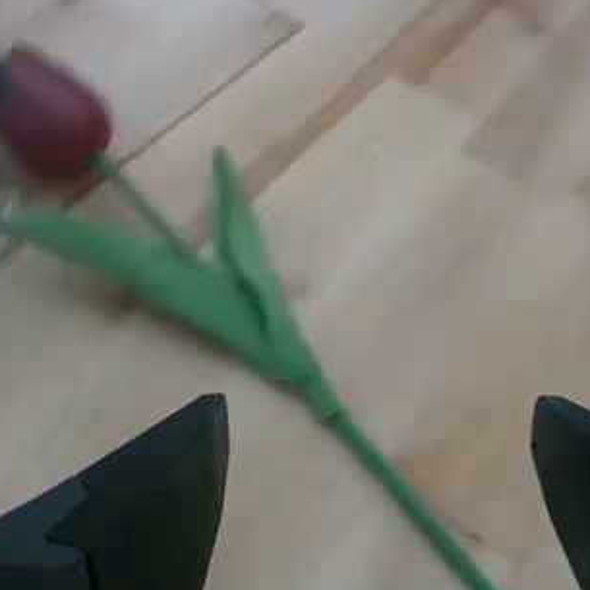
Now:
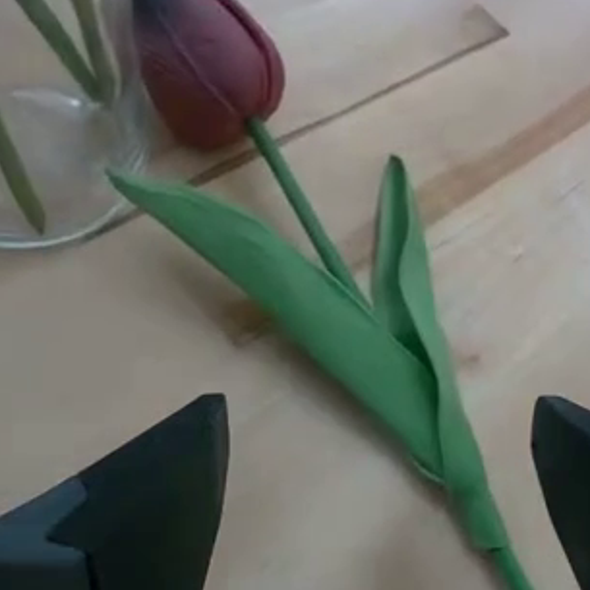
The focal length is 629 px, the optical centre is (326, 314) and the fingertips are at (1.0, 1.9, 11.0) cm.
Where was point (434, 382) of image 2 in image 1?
[260, 309]
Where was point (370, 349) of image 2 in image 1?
[218, 301]
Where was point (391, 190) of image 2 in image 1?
[218, 182]
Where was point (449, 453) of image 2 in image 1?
[287, 356]
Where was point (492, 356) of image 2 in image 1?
[319, 281]
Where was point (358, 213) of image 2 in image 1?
[196, 202]
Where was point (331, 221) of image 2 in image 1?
[175, 214]
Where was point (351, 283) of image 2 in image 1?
[196, 258]
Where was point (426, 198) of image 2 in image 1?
[251, 175]
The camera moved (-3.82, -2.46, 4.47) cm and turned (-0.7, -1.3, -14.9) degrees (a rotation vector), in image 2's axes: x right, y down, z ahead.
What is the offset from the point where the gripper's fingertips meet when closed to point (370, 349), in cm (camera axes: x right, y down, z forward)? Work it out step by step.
In image 1: (218, 301)
Lens distortion: small
Without the rotation = (218, 301) rotated by (0.7, 1.3, 14.9) degrees = (240, 268)
Parallax in x = 240 − 370 = -130 px
Pixels from centre = 240 − 326 = -86 px
Depth = (focal length × move right − pixels from centre × move ahead) ÷ parallax = (629 × (-3.82) − (-86) × 4.47) ÷ (-130) = (-2402.78 − (-384.42)) ÷ (-130) = -2018.36 ÷ (-130) = 15.5 cm
Right of the camera = (x − centre x) × depth ÷ focal length = (370 − 326) × 15.5 ÷ 629 = 1.1 cm
Down from the camera = (y − centre y) × depth ÷ focal length = (349 − 314) × 15.5 ÷ 629 = 0.9 cm
From the fingertips = (right, down, depth) − fingertips = (1.1, 0.9, 15.5) − (1.0, 1.9, 11.0) = (0.1, -1.0, 4.5) cm
Between the fingers? no
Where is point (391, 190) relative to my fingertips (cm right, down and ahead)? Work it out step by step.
In image 1: (218, 182)
Lens distortion: small
Without the rotation = (218, 182) rotated by (0.7, 1.3, 14.9) degrees = (271, 153)
Parallax in x = 271 − 391 = -120 px
Pixels from centre = 271 − 326 = -55 px
Depth = (focal length × move right − pixels from centre × move ahead) ÷ parallax = (629 × (-3.82) − (-55) × 4.47) ÷ (-120) = (-2402.78 − (-245.85)) ÷ (-120) = -2156.93 ÷ (-120) = 18.0 cm
Right of the camera = (x − centre x) × depth ÷ focal length = (391 − 326) × 18.0 ÷ 629 = 1.9 cm
Down from the camera = (y − centre y) × depth ÷ focal length = (190 − 314) × 18.0 ÷ 629 = -3.5 cm
From the fingertips = (right, down, depth) − fingertips = (1.9, -3.5, 18.0) − (1.0, 1.9, 11.0) = (0.9, -5.4, 7.0) cm
Between the fingers? no
